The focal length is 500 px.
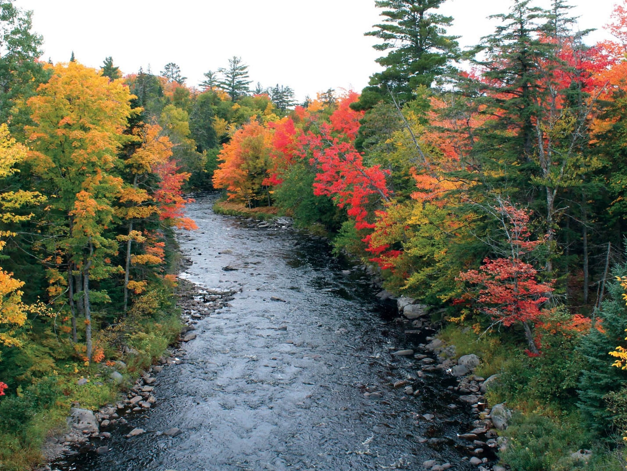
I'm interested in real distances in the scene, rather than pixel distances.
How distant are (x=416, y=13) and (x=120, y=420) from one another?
4133 cm

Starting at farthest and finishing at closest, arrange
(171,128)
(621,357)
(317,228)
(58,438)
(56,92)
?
(171,128)
(317,228)
(56,92)
(58,438)
(621,357)

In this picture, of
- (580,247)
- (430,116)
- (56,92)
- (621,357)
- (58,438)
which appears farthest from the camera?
(430,116)

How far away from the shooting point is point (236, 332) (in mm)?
24303

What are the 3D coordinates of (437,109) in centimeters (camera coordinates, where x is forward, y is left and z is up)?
(2575, -637, 642)

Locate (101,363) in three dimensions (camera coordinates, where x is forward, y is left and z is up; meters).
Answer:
(19.80, 8.32, -5.02)

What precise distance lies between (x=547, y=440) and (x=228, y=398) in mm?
10445

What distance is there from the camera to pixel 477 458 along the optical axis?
14.3 metres

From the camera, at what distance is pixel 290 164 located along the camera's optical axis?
54.2m

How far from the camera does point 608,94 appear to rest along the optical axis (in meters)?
21.8

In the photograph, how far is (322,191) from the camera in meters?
40.9

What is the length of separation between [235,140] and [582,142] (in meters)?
53.1

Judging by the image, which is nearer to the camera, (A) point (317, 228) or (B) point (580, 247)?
(B) point (580, 247)

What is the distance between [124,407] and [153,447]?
313 cm

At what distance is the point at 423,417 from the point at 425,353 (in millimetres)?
5545

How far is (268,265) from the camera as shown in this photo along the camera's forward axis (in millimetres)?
36519

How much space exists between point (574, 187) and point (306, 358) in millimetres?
13528

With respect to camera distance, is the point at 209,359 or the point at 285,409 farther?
the point at 209,359

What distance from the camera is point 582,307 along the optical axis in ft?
71.1

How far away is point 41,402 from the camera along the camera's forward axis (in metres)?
16.1

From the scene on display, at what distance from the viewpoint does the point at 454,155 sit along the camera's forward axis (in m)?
25.6

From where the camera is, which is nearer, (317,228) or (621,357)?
(621,357)

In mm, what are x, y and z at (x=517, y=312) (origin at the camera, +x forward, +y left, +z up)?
(18521, -7501, -2841)
